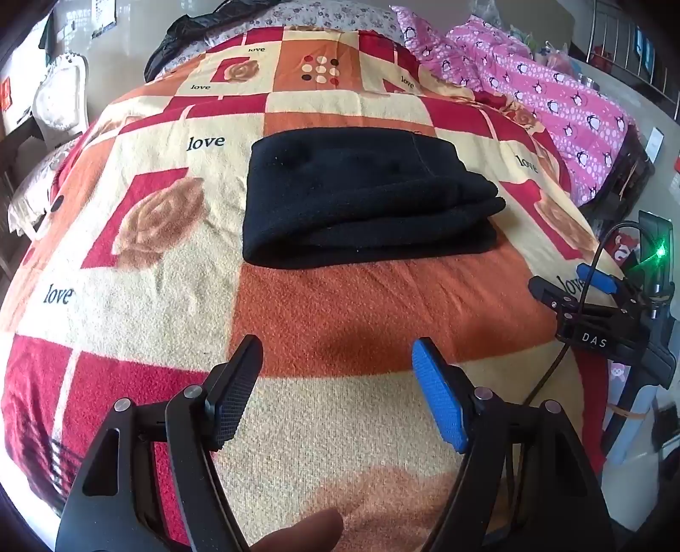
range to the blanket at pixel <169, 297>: 16 centimeters
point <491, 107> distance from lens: 69 centimeters
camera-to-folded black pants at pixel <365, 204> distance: 15 centimeters
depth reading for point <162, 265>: 17 centimeters
